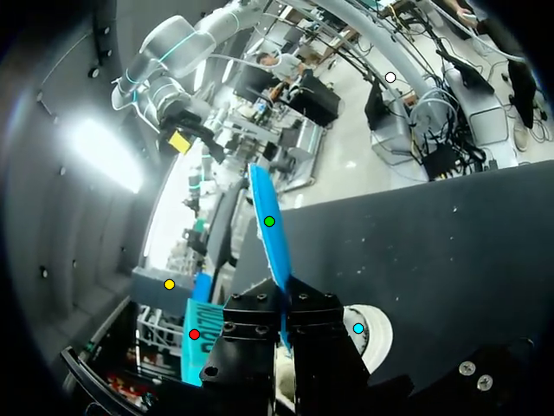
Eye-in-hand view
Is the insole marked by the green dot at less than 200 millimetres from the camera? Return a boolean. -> True
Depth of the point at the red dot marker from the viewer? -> 337 millimetres.
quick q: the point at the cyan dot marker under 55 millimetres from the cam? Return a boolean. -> False
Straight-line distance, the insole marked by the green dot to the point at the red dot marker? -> 429 millimetres.
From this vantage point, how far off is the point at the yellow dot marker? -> 1429 millimetres.
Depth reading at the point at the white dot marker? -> 1171 millimetres.
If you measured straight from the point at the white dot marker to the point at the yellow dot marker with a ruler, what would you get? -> 2949 millimetres.
